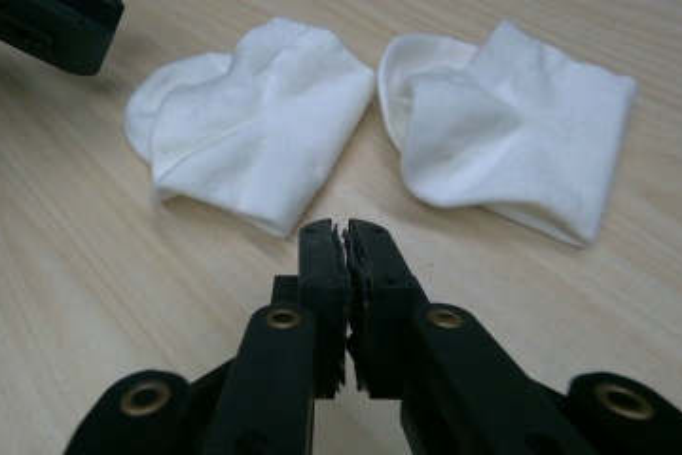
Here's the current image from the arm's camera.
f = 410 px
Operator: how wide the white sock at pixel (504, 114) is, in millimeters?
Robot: 90 mm
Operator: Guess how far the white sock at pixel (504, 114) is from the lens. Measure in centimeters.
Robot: 15.3 cm
